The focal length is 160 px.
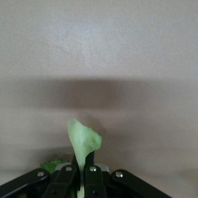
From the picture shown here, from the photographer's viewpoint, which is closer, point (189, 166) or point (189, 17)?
point (189, 17)

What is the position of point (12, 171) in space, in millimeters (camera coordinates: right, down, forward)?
(-94, 79, 170)

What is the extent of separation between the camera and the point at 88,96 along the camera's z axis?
155mm

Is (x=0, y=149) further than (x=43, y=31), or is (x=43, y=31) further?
(x=0, y=149)

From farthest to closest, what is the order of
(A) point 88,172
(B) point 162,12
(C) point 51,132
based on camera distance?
(C) point 51,132
(B) point 162,12
(A) point 88,172

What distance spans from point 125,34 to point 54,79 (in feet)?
0.254

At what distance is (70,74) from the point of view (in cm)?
15.1

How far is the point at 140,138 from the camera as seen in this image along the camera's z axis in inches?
6.46

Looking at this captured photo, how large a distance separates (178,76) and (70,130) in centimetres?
11.3

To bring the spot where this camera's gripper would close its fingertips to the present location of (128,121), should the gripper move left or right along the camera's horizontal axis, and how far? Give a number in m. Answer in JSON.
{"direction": "right", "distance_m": 0.043}

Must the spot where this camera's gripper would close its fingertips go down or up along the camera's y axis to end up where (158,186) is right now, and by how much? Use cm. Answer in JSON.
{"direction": "down", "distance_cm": 3.6}

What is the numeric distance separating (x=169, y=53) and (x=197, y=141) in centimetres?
9.5

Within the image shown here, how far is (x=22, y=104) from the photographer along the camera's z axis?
156 millimetres

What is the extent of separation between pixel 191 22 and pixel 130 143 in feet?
0.415

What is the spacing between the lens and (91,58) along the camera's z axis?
149 mm

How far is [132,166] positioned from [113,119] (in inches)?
2.23

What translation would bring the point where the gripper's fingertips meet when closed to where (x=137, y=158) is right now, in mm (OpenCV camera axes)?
(54, 2, 5)

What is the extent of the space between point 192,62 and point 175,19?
0.138 feet

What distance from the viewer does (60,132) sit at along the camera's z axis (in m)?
0.162

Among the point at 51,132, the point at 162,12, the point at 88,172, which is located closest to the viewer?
the point at 88,172

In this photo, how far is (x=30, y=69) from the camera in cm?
15.0

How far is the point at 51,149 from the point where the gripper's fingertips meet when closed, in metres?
0.037

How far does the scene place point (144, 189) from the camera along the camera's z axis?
9.5 cm

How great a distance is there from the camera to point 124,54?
0.148 metres

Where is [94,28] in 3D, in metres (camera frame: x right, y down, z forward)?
(-0.004, -0.064, 0.144)

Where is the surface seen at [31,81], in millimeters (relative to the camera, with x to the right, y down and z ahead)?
(-65, -16, 152)
